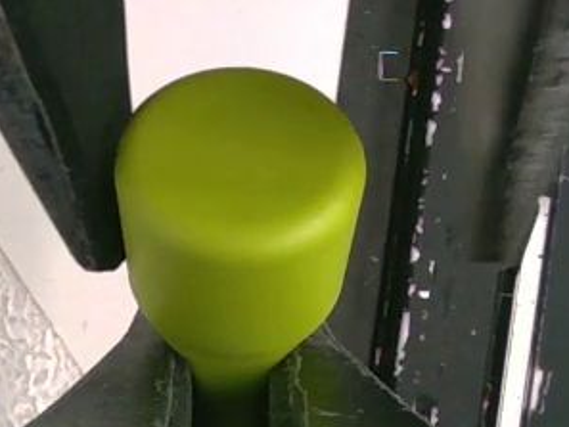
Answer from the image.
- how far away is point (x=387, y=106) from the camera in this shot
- 35.6 centimetres
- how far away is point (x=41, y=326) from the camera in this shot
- 32.9 centimetres
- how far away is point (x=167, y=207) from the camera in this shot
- 8.4 centimetres
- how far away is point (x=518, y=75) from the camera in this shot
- 7.5 centimetres
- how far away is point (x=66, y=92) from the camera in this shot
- 8.0 centimetres
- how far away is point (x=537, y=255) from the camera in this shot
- 36.2 centimetres
